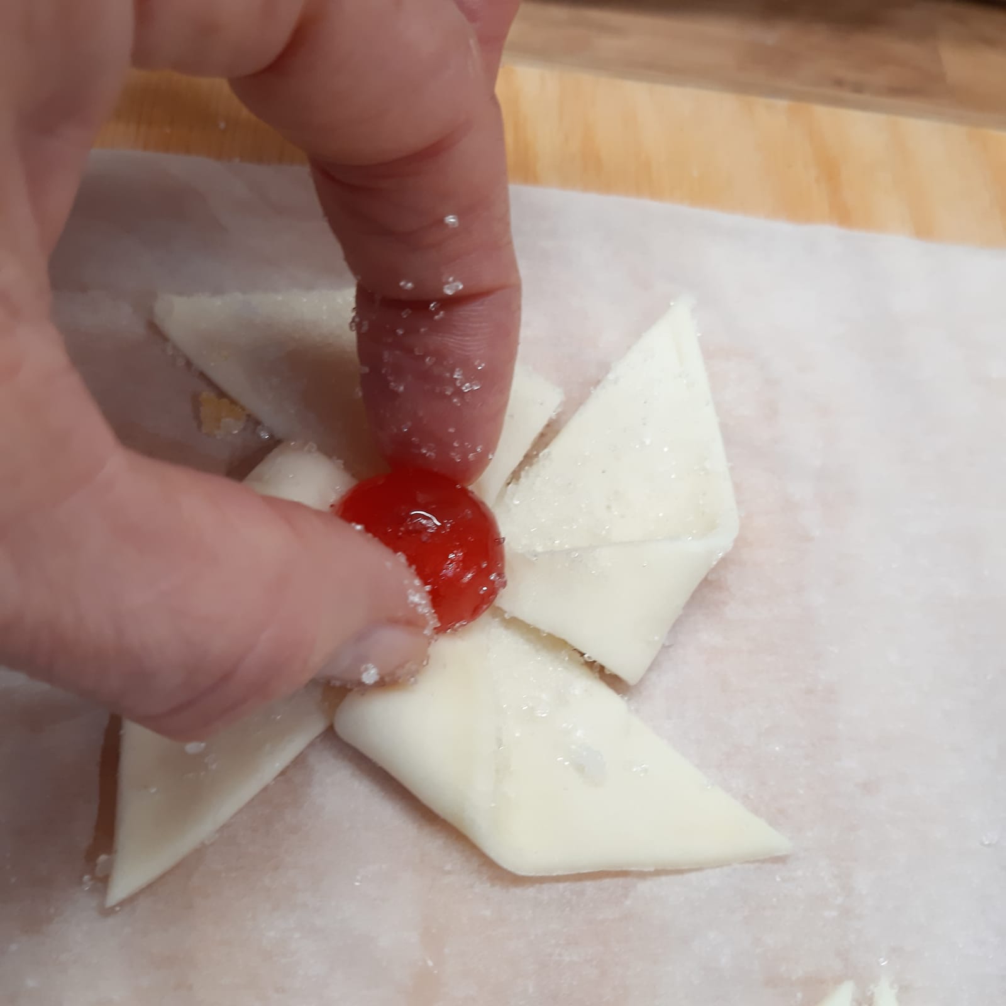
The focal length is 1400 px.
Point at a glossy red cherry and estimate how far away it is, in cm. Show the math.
Pixel: (435, 537)
Opposite edges: (368, 479), (495, 598)
Size in pixels = sqrt((495 - 368)**2 + (598 - 479)**2) = 174 px
Actual size ~ 2.1 cm
Distance from the camera = focal length * actual size / size in pixels = 1400 * 2.1 / 174 = 16.9 cm
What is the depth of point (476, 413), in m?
0.17
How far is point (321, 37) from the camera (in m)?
0.14
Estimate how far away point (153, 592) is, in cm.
12.4
